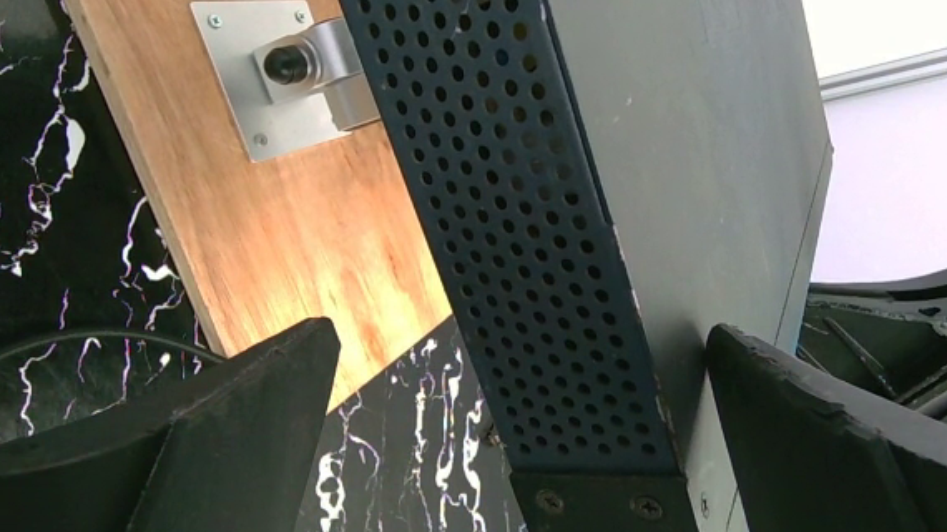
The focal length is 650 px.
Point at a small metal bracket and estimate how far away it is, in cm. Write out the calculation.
Position in the image: (288, 67)
Edge pixels: (263, 0), (314, 143)
Span in the image = √((314 − 263)² + (143 − 0)²) = 152 px
Physical span ≈ 9.9 cm
Depth = focal length × physical span / span in the image = 650 × 9.9 / 152 = 42.3 cm
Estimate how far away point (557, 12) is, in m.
0.11
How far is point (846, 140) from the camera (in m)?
0.93
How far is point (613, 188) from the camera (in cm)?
12.0
